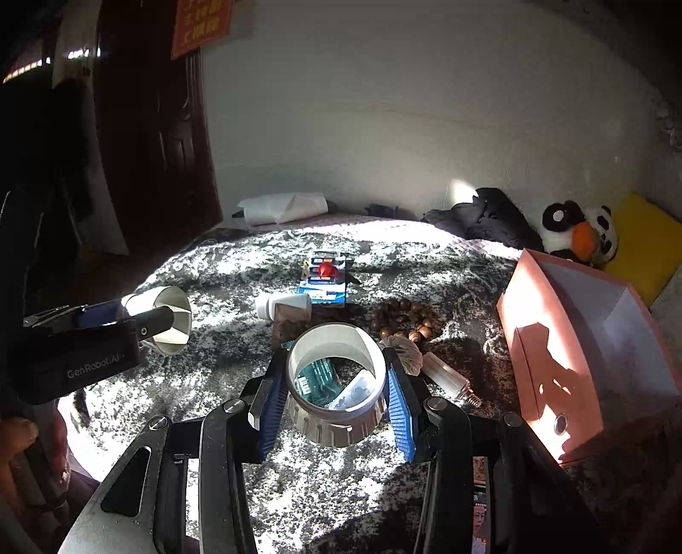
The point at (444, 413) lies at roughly 7.1 cm from the camera.
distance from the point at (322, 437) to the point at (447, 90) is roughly 78.2 cm
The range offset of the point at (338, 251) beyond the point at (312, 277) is 7.9 cm.
